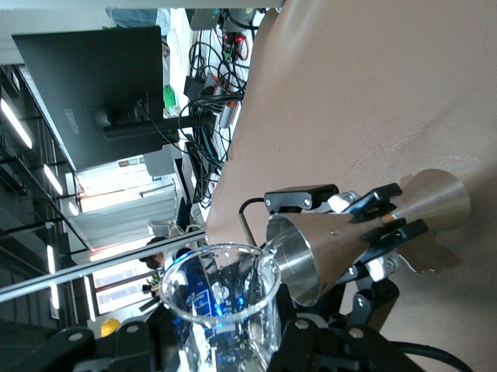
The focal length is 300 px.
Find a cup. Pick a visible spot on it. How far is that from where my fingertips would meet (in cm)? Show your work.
Where the fingertips would meet: at (230, 296), depth ~ 16.4 cm
Cup: at (218, 290), depth ~ 15.2 cm
Forward = object depth - fingertip depth = 15.2 - 16.4 = -1.2 cm
Right of the fingertips ~ -0.5 cm
Down from the fingertips ~ -0.7 cm
Total distance = sqrt(forward**2 + right**2 + down**2) = sqrt((-1.2)**2 + (-0.5)**2 + (-0.7)**2) = 1.5 cm
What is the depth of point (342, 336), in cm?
10.7
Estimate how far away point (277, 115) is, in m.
0.574
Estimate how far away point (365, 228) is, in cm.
16.8
